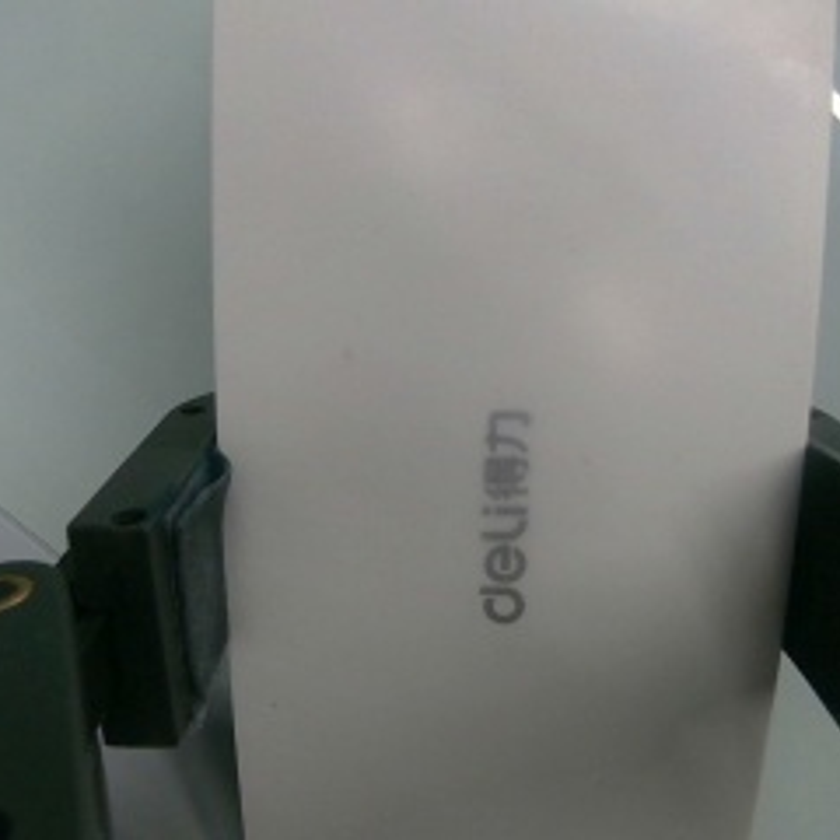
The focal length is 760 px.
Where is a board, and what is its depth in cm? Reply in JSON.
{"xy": [519, 176], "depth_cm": 7.9}
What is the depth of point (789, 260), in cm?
8.0
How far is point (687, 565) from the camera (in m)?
0.085
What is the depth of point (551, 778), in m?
0.090
